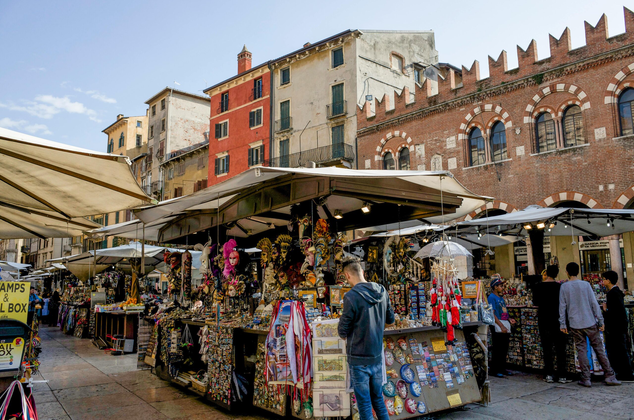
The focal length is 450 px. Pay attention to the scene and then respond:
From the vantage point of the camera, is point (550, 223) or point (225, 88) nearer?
point (550, 223)

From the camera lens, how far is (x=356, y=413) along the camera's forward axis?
4.71m

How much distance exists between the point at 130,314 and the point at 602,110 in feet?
53.2

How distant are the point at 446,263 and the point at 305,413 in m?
2.47

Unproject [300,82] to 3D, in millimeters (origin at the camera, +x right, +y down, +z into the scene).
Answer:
(-984, -7743, 27250)

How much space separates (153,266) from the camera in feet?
50.9

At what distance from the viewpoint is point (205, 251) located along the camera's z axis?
798 cm

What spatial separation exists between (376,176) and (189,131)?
3720 cm

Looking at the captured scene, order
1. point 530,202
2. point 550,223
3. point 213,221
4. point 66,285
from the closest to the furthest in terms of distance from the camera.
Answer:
point 213,221 < point 550,223 < point 530,202 < point 66,285

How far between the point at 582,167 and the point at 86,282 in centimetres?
1857

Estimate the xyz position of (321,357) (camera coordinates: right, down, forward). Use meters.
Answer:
(0.05, 1.57, 4.77)

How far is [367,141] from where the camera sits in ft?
75.0

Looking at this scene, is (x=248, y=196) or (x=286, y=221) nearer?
(x=248, y=196)

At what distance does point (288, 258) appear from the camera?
654 cm

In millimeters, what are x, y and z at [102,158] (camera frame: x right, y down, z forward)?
(-1730, -416, 3623)

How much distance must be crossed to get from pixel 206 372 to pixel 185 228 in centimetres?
286

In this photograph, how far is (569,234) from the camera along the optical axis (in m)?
12.0

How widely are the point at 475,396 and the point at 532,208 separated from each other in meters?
7.11

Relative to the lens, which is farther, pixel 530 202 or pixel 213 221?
pixel 530 202

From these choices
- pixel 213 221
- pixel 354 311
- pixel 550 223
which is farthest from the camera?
pixel 550 223

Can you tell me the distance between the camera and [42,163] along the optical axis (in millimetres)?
3902

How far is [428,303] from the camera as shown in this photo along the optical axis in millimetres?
6109

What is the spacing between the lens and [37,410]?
588cm
